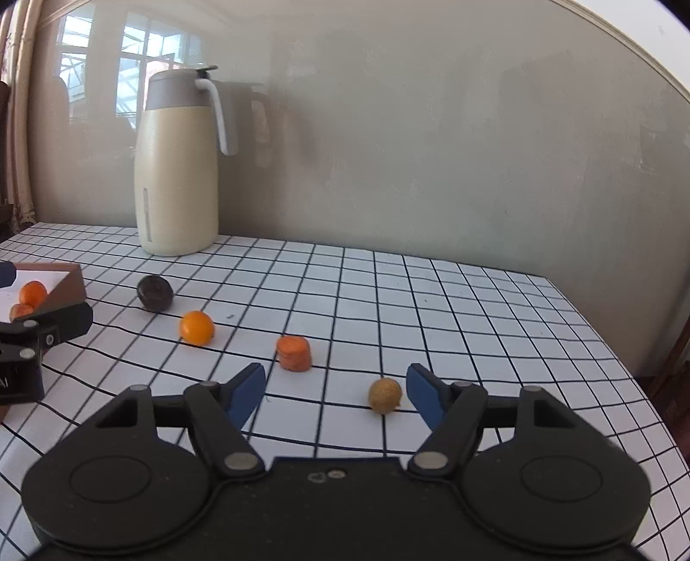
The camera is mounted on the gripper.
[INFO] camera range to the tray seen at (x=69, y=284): 0.271 m
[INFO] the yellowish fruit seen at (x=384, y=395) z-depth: 0.226 m
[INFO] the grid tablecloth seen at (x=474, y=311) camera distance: 0.386 m
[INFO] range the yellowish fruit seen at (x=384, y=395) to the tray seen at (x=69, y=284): 0.349 m
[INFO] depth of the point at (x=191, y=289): 0.362 m
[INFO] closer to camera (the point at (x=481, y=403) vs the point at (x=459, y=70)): the point at (x=481, y=403)
